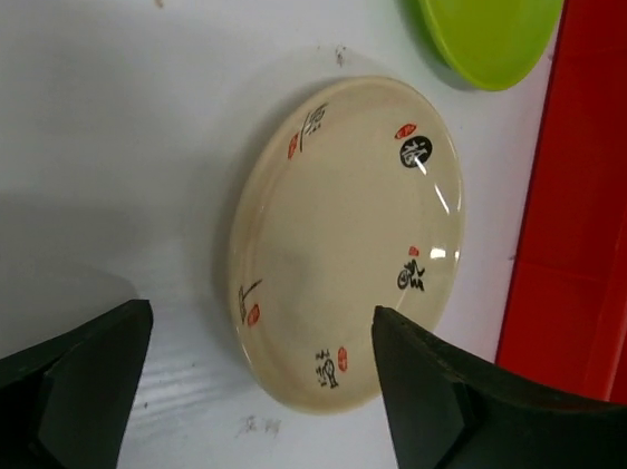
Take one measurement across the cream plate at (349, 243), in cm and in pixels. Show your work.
Physical size: about 14.7 cm
Edges: (296, 409), (393, 79)
Apparent size = sqrt((393 - 296)^2 + (409 - 79)^2) = 344 px
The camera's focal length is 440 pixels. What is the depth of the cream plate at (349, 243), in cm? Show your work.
Distance = focal length * physical size / apparent size = 440 * 14.7 / 344 = 18.8 cm
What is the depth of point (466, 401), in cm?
7.4
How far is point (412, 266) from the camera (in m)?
0.240
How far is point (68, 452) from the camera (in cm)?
9.3
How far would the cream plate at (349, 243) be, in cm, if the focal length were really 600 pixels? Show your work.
Distance = focal length * physical size / apparent size = 600 * 14.7 / 344 = 25.6 cm
